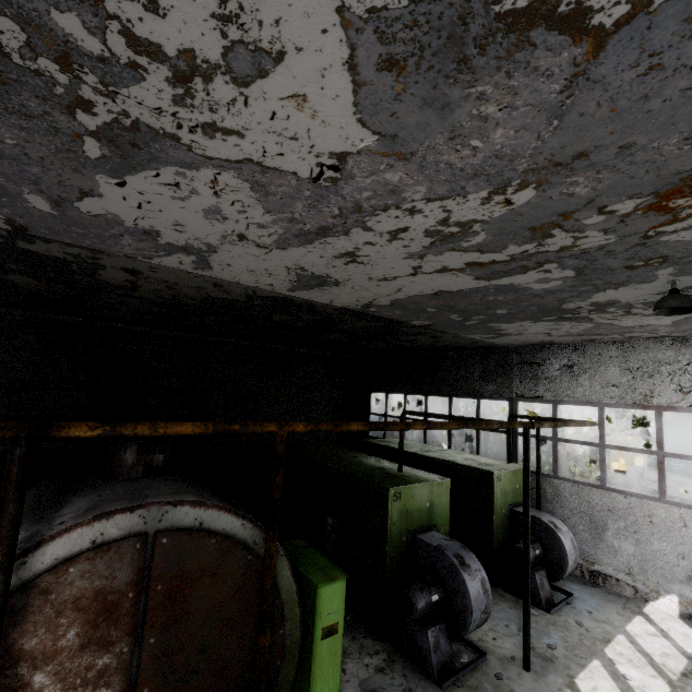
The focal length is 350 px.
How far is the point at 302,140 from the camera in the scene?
2.78 m

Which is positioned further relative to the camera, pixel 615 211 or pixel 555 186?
pixel 615 211

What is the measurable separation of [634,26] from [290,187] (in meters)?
2.61

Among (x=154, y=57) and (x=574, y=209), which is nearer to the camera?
(x=154, y=57)

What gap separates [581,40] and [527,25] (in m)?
0.33

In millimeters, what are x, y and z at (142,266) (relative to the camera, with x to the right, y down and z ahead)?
(-3616, -1409, 6219)

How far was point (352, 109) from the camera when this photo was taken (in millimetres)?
2443

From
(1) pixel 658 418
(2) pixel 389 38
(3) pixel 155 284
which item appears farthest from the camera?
(1) pixel 658 418

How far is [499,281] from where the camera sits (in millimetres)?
5745

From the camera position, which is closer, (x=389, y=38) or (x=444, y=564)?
(x=389, y=38)

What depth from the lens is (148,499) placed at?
354 centimetres

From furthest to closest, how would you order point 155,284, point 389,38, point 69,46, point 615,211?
point 155,284 → point 615,211 → point 69,46 → point 389,38

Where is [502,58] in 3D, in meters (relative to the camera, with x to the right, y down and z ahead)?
(0.90, -1.65, 2.00)

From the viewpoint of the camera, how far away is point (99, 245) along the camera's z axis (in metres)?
5.31

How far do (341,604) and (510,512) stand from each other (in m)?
7.16

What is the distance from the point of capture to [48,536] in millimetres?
3007

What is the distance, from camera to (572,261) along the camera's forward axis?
15.7 feet

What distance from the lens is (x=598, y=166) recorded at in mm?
2852

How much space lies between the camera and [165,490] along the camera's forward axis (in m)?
3.88

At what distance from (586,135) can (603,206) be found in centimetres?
119

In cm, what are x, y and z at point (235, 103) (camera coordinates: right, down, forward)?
(-78, -171, 245)

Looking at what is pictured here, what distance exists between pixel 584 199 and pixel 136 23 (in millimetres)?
3717

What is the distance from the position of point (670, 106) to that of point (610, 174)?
71 centimetres
